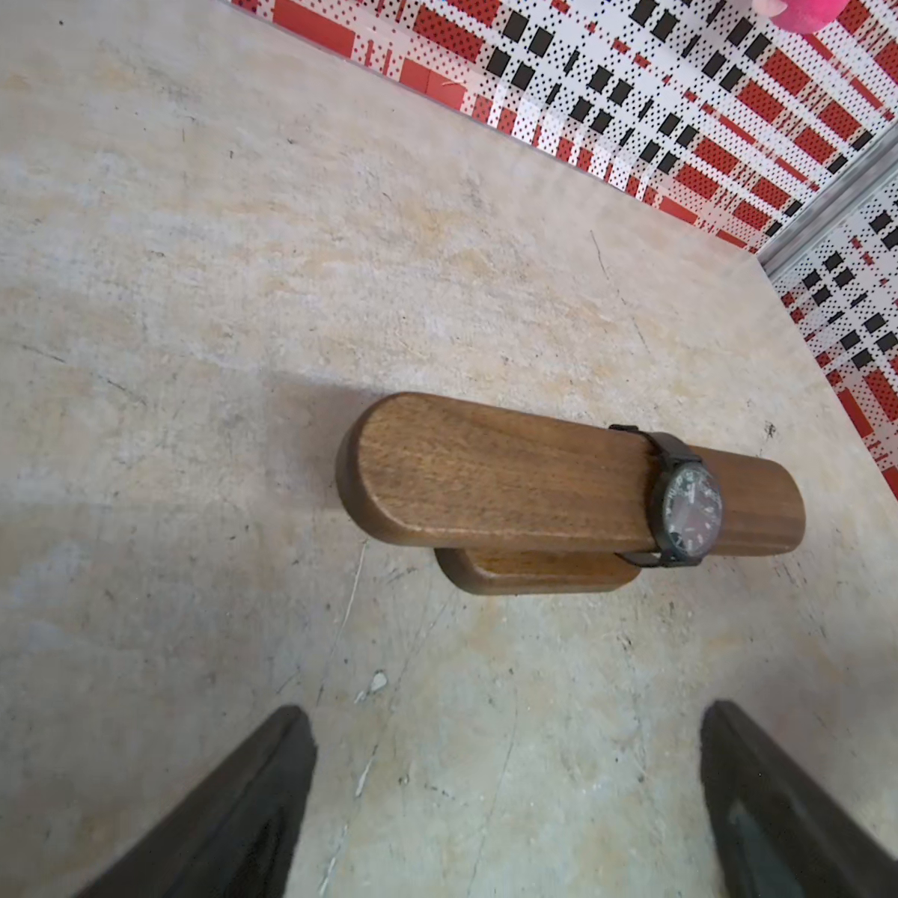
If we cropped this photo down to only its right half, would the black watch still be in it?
yes

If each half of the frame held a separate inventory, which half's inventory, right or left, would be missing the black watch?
left

